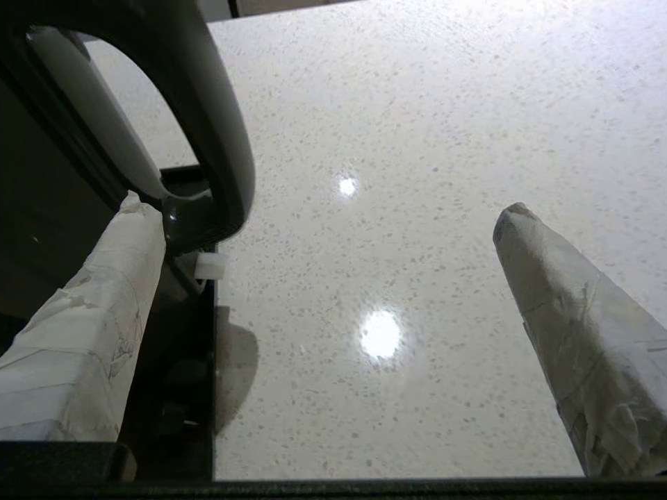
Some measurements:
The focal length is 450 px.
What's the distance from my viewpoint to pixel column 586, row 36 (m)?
0.429
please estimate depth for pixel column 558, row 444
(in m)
0.261
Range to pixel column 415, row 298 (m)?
0.305
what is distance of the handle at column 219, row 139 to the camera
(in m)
0.158
